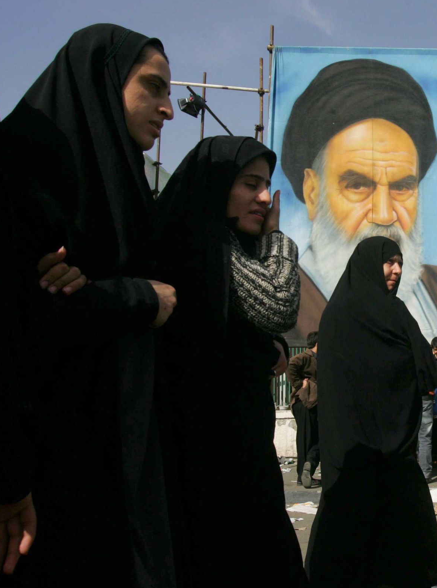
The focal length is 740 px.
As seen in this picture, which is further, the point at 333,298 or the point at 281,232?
the point at 333,298

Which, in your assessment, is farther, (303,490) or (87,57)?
(303,490)

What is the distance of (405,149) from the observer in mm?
10628

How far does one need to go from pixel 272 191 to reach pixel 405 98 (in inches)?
93.2

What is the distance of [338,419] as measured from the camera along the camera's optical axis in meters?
3.46

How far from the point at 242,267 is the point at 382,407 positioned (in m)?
1.73

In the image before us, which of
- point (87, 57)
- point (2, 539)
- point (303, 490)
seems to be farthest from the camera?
point (303, 490)

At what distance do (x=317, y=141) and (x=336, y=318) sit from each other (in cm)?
741

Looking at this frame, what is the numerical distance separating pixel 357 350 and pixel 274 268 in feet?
5.32

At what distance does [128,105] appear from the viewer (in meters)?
1.71

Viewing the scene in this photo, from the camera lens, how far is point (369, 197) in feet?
34.5

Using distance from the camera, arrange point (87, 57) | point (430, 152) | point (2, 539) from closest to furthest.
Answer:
point (2, 539), point (87, 57), point (430, 152)

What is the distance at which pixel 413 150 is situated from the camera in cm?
1059

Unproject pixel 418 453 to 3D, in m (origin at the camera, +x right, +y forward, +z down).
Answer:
(2.27, 8.39, 1.81)

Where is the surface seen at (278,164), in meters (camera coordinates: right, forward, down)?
(0.86, 10.64, -1.86)

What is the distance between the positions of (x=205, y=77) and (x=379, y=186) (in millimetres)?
6285

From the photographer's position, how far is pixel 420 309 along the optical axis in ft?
33.5

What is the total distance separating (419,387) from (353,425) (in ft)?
1.64

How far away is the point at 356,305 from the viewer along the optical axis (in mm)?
3648

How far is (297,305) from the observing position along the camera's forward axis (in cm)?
204

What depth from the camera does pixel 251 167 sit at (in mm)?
2176

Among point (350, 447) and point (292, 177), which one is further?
point (292, 177)

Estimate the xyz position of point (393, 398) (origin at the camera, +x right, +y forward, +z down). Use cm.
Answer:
(82, 349, 49)
